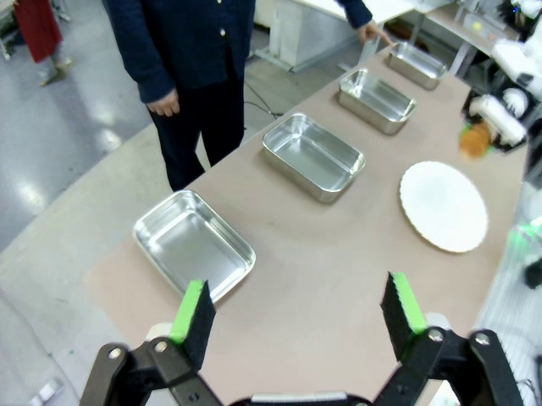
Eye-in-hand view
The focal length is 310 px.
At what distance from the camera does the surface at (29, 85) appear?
The depth of the surface at (29, 85) is 83 in.
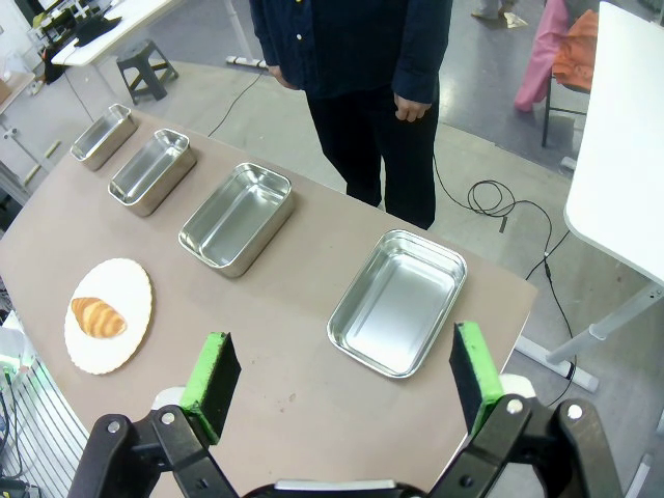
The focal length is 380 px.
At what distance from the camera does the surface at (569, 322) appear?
The depth of the surface at (569, 322) is 50 in.
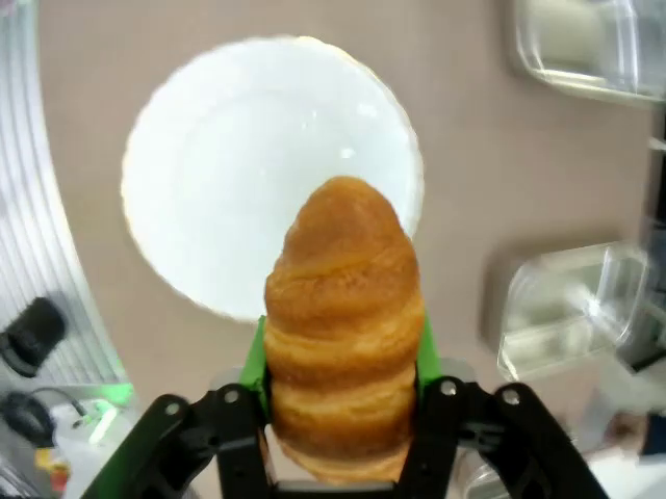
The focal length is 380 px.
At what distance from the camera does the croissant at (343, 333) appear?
The depth of the croissant at (343, 333) is 4 in.
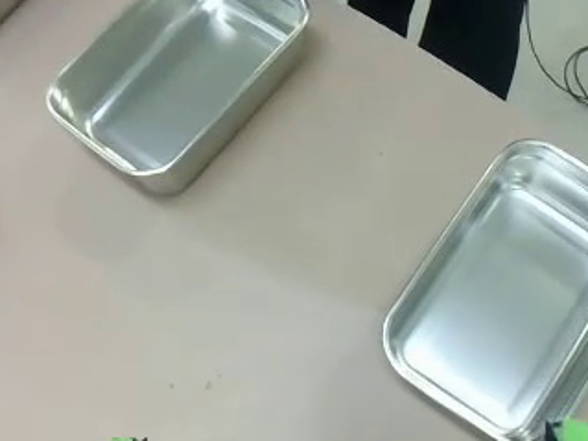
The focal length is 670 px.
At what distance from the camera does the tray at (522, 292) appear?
The depth of the tray at (522, 292) is 17 in.
